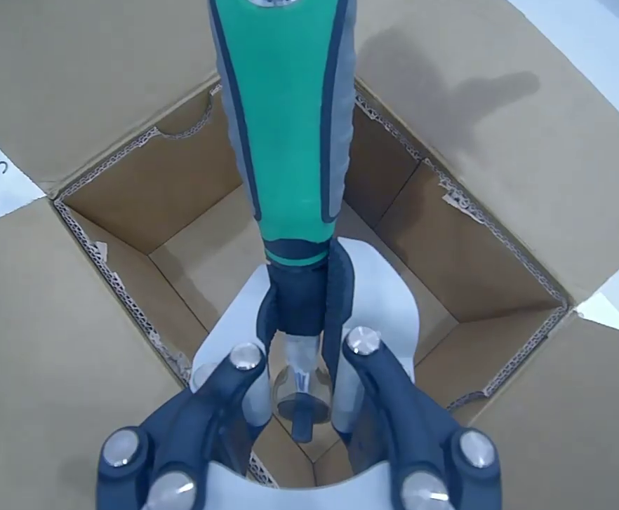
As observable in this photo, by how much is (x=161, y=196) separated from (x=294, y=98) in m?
0.283

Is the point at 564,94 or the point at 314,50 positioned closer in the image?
the point at 314,50

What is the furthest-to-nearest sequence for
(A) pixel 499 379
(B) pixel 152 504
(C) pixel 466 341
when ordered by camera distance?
1. (C) pixel 466 341
2. (A) pixel 499 379
3. (B) pixel 152 504

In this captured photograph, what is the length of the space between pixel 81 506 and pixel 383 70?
33.6cm

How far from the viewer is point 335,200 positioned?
0.094 m

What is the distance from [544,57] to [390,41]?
115 millimetres

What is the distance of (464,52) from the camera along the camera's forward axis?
0.802 feet

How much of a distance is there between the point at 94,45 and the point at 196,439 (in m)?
0.258

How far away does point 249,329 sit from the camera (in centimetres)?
9.7

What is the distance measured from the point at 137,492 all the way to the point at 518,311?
0.967ft

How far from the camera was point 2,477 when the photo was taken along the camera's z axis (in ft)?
0.556

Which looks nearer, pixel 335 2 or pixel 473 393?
pixel 335 2

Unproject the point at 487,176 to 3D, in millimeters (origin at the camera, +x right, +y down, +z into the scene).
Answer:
(128, -55, 239)

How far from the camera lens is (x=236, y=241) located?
392 mm

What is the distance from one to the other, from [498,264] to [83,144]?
0.316 metres

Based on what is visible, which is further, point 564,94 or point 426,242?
point 426,242

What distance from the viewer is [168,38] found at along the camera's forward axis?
0.234 meters

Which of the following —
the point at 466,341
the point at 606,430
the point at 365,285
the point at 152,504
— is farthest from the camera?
the point at 466,341

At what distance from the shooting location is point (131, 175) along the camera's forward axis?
0.268 meters

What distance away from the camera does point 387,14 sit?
0.847 ft

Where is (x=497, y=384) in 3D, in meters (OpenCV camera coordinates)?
(0.125, 0.088, 0.222)

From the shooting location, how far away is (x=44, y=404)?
188 mm

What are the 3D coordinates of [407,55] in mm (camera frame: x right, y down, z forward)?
(75, -153, 253)
